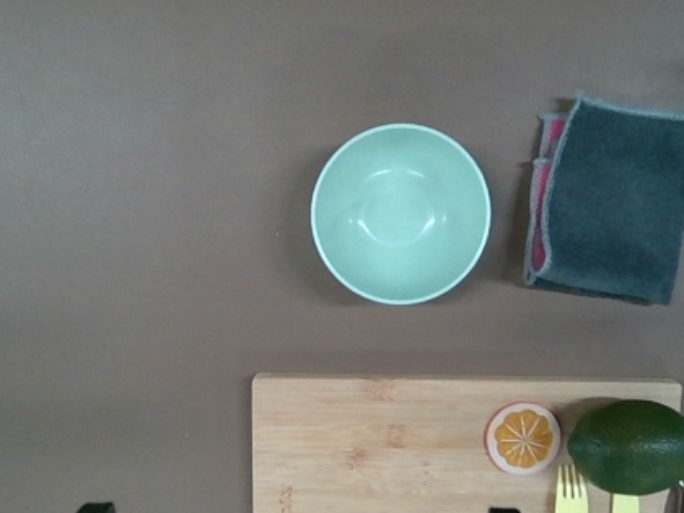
For the avocado at (634,447) and point (578,326), which is farther from the camera? Tell me briefly. -> Point (578,326) is the farther one.
Estimate the distance between the camera and point (396,119). Tell me briefly. -> Estimated at 0.469 m.
Please verify whether the lens is less than 0.2 m from point (145,85). -> no
Estimate the distance that separates the avocado at (634,447) and point (665,61). Tell me briefly. -> They're about 0.278 m apart.
